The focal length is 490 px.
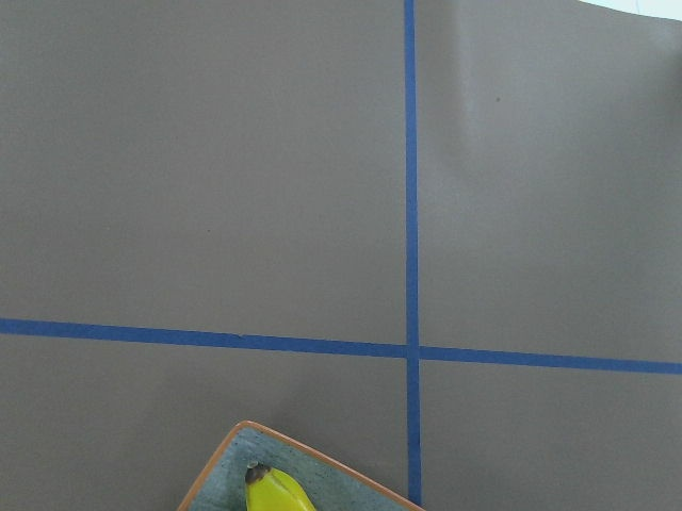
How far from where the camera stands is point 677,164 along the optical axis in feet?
1.687

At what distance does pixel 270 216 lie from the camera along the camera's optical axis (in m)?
0.395

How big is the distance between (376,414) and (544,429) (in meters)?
0.141

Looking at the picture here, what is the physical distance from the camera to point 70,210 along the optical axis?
0.361m

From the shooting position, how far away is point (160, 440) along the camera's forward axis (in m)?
0.332

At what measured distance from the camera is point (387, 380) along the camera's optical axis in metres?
0.380

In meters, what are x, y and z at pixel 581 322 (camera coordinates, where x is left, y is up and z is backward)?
(-0.211, -0.057, -0.434)

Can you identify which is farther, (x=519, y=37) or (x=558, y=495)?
(x=519, y=37)

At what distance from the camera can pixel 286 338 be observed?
37.1 cm

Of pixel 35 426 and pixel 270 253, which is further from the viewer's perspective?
pixel 270 253

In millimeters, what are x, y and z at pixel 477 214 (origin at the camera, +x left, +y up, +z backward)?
(-122, 38, -441)

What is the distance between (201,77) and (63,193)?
0.146m

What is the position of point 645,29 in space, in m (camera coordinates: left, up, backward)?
(-0.348, 0.262, -0.562)

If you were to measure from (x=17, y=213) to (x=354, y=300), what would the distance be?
0.253m

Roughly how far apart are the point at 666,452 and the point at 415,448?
22.7 cm

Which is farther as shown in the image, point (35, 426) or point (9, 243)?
point (9, 243)

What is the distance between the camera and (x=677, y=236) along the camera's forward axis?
0.487 m

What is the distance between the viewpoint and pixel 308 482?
0.297 m

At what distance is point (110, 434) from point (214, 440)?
0.068 m

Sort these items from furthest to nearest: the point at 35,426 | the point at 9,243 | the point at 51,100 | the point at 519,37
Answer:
the point at 519,37
the point at 51,100
the point at 9,243
the point at 35,426

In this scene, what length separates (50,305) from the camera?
0.340 m

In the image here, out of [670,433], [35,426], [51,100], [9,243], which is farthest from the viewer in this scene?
[670,433]

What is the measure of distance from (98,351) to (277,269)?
0.137 meters
